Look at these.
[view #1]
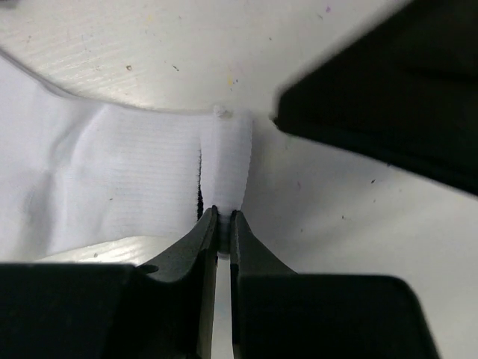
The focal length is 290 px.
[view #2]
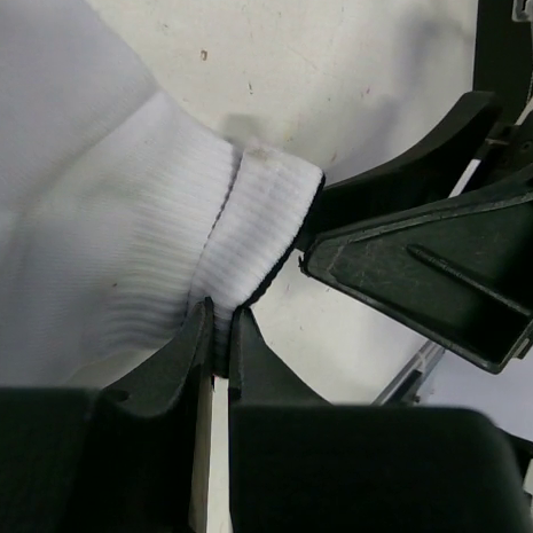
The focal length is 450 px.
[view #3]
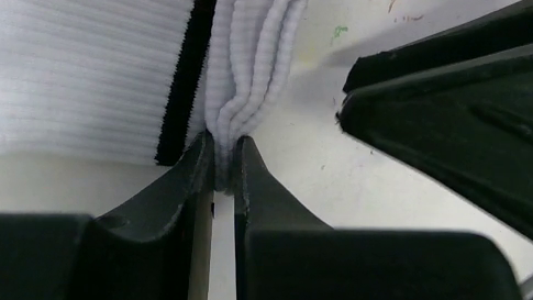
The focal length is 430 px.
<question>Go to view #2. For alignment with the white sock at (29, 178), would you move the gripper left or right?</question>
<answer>left</answer>
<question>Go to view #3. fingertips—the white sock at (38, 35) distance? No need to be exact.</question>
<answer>7 cm</answer>
